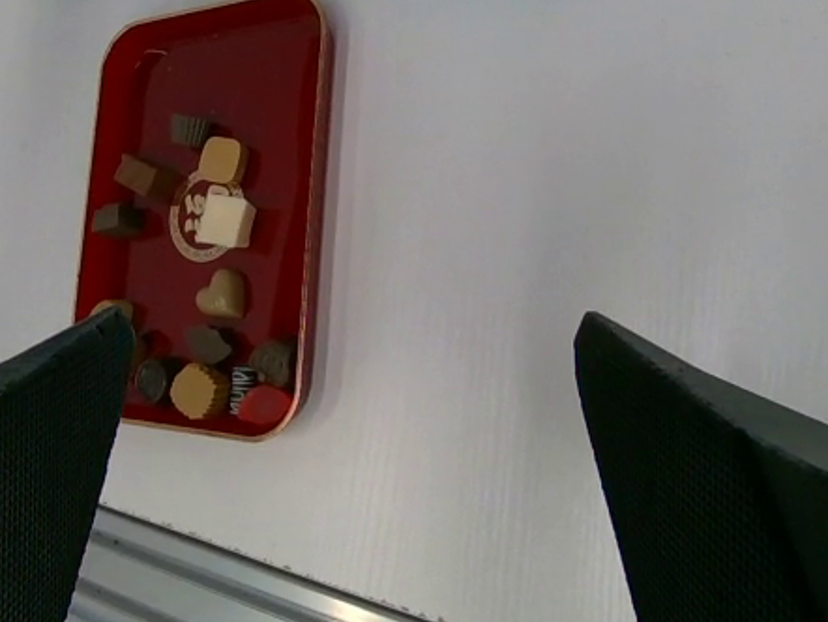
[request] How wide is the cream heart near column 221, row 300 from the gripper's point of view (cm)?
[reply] 2.6 centimeters.
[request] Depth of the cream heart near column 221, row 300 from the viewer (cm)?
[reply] 39.3 centimeters.
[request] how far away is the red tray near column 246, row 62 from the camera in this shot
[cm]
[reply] 42.6 centimeters.
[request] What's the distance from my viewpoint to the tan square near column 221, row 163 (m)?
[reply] 0.407 meters.
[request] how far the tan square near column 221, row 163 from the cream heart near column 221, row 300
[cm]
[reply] 7.6 centimeters.
